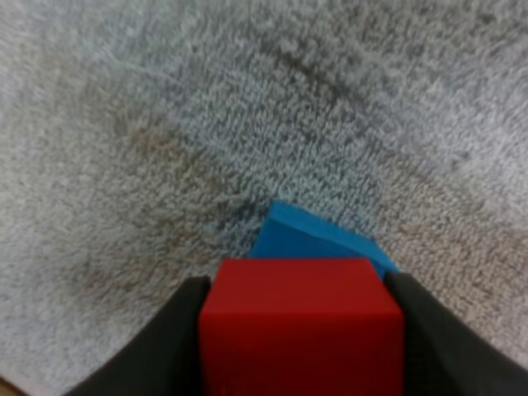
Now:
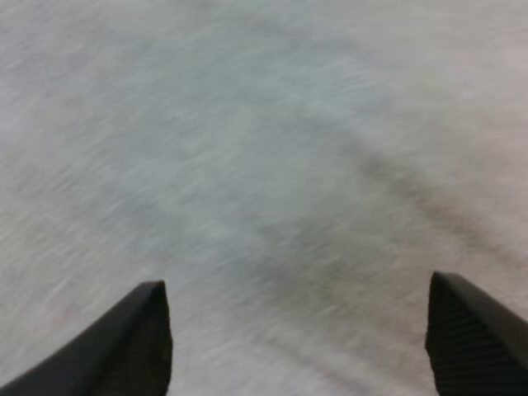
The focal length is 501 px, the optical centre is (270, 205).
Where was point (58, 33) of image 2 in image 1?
out of view
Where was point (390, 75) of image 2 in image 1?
out of view
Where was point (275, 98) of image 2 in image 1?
out of view
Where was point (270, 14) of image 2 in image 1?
out of view
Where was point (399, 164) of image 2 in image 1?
out of view
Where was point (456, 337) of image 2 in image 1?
on the gripper
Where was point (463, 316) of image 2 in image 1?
on the gripper
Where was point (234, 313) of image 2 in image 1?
out of view
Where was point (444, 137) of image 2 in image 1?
out of view
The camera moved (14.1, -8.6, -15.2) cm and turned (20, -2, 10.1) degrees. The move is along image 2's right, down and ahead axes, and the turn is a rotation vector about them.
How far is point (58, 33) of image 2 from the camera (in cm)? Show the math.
Same point in image 1: out of view, so can't triangulate
Estimated depth ~ 37.3 cm
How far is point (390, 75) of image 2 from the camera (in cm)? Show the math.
Same point in image 1: out of view, so can't triangulate
Estimated depth ~ 34.5 cm
